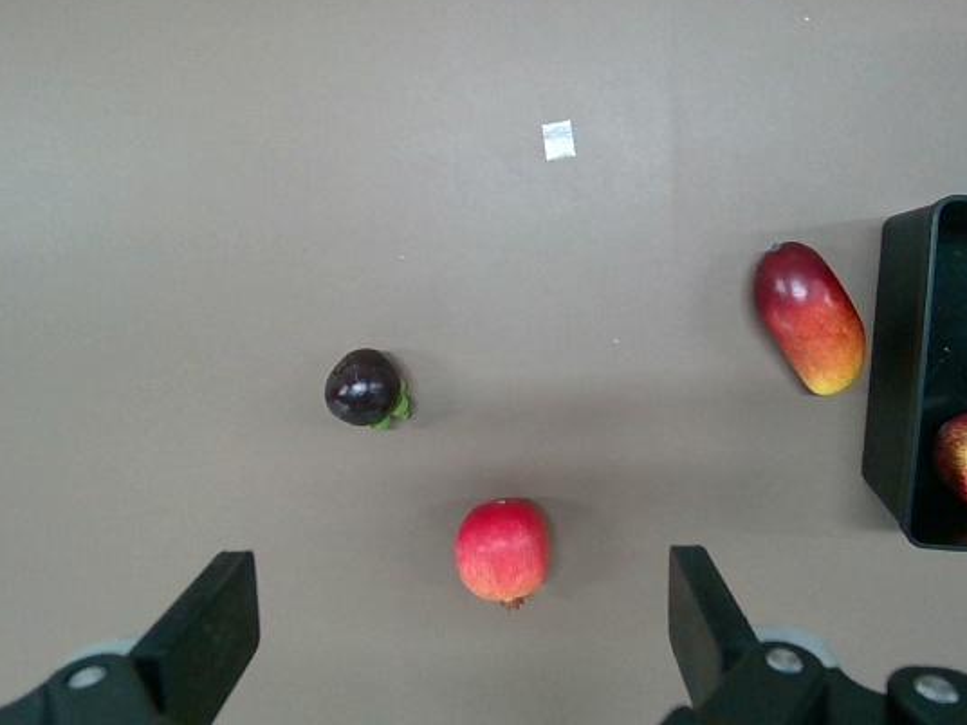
Question: how far to the dark fruit near 367,395 from the fingertips
In meters, please. Number only.
Answer: 0.399

Question: How much reach is still needed along the approach axis to get level with the pomegranate near 502,543 in meters? Number only.
Answer: 0.361

Question: How far sideways must you move the gripper to be aligned with the pomegranate near 502,543 in meters?
Answer: 0.003 to the right

